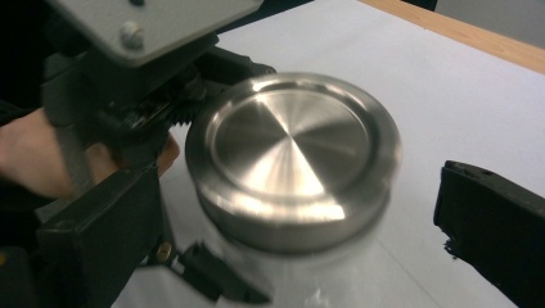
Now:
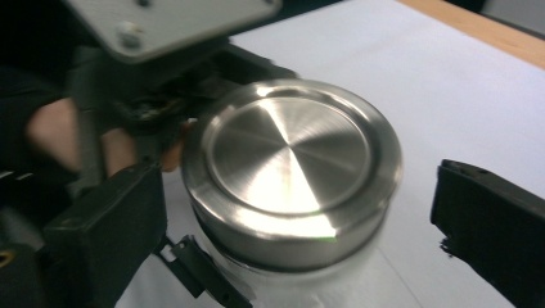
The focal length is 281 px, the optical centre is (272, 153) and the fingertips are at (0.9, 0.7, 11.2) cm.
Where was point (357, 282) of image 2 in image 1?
[363, 271]
